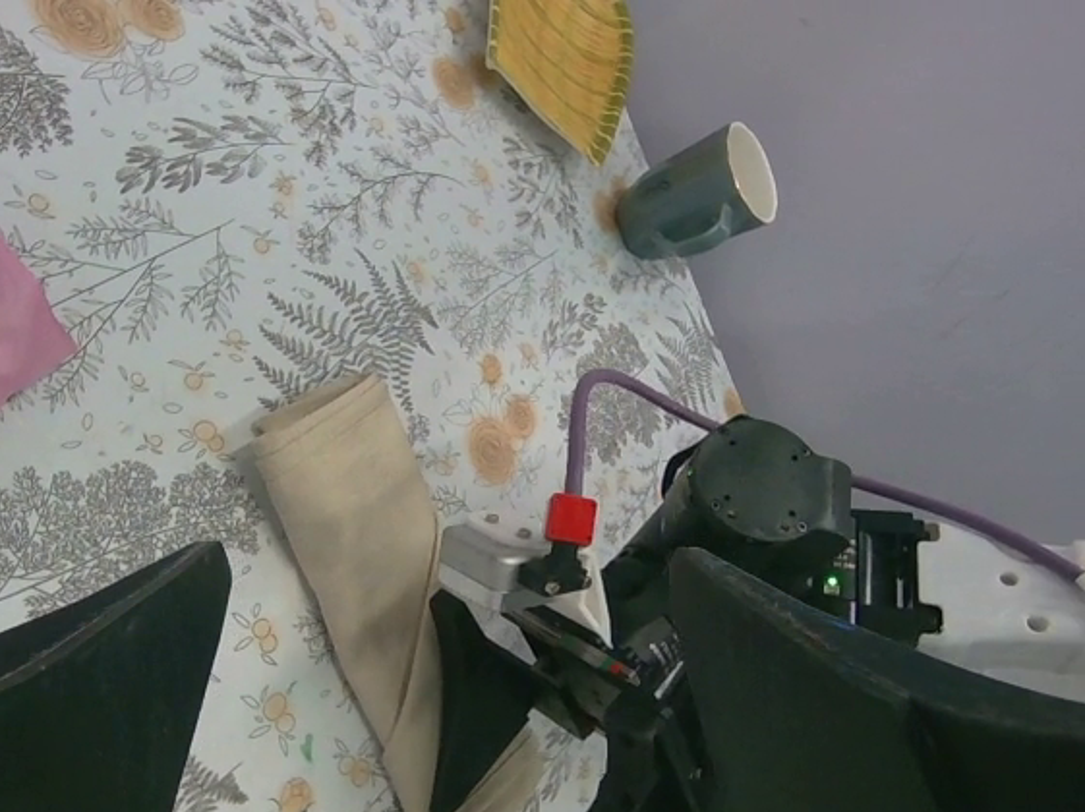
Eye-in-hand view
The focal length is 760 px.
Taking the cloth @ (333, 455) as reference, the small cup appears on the right side in the photo.
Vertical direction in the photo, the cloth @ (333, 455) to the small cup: up.
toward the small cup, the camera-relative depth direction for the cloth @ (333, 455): farther
